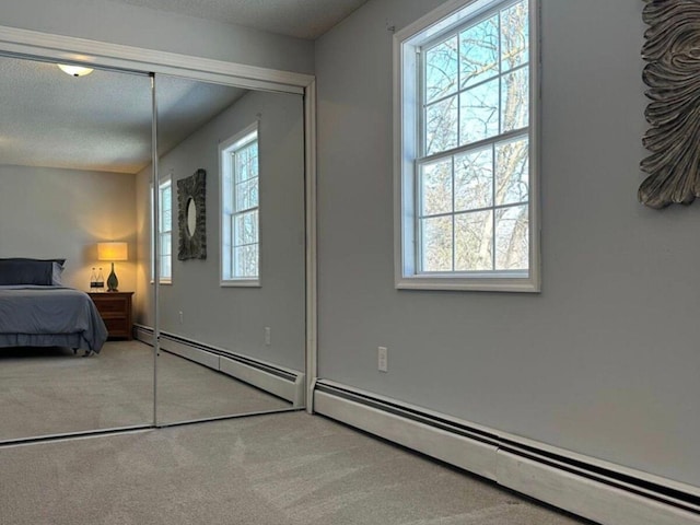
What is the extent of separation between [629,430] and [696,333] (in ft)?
1.31

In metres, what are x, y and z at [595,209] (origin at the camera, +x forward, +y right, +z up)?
(2.10, 0.82, 0.18)

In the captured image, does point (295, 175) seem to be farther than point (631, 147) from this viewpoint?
Yes

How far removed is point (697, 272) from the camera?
180 centimetres

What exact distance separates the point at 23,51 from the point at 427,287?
2281mm

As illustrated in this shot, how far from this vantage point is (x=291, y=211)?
3910 millimetres

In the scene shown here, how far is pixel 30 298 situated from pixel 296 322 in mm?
1488

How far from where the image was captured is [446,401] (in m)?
2.79

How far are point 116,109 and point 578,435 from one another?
2851mm

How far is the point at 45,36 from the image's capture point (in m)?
3.10

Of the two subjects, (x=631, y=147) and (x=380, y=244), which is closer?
(x=631, y=147)

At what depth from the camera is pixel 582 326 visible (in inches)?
84.6

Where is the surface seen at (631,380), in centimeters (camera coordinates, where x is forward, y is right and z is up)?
(199, 89, -37)

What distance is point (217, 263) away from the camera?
3.79 meters

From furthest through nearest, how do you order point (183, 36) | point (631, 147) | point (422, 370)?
point (183, 36), point (422, 370), point (631, 147)

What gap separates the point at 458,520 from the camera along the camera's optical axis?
83.0 inches

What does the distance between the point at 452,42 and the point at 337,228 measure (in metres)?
1.23

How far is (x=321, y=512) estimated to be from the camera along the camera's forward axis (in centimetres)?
219

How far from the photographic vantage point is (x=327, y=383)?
366 centimetres

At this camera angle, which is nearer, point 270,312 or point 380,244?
point 380,244

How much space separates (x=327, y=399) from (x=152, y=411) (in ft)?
3.19

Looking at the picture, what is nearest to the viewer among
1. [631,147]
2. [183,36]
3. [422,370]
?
[631,147]

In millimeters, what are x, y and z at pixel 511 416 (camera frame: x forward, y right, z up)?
(2453, 627, -598)
